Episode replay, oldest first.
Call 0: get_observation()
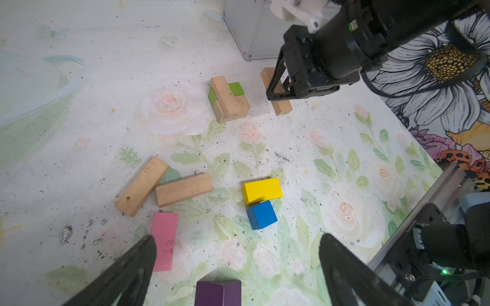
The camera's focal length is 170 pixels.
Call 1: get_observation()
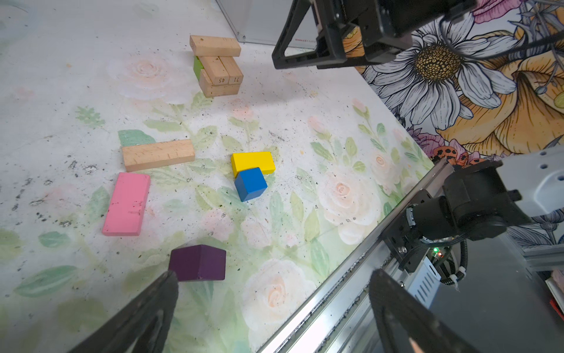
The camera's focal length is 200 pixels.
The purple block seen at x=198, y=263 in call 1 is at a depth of 7.5 inches.
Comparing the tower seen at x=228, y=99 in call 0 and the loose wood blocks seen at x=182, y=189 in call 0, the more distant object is the tower.
